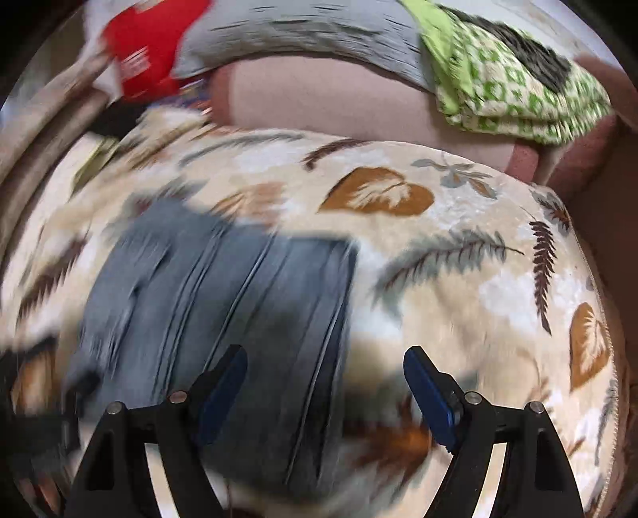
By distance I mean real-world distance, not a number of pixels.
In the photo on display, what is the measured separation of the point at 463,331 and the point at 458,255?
0.107 m

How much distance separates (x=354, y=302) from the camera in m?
0.224

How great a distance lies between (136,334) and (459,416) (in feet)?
0.805

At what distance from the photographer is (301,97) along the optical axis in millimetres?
399

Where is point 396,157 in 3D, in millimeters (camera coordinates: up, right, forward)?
(237, 145, 424)

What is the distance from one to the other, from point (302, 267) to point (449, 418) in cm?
18.9

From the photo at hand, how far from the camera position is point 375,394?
17.4 centimetres

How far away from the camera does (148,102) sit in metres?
0.415

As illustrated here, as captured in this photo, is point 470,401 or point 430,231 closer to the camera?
point 470,401

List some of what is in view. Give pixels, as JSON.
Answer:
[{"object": "pants", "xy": [223, 299]}]

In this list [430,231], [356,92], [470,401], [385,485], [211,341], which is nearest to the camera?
[470,401]

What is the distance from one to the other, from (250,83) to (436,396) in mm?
603

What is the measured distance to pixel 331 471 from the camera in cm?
13.7

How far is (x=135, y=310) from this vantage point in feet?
0.622

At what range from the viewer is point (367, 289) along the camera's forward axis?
0.234m

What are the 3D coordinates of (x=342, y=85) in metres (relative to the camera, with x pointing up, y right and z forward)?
(0.381, 0.038, 0.373)

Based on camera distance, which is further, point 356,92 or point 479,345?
point 356,92

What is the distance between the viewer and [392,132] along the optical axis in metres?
0.411
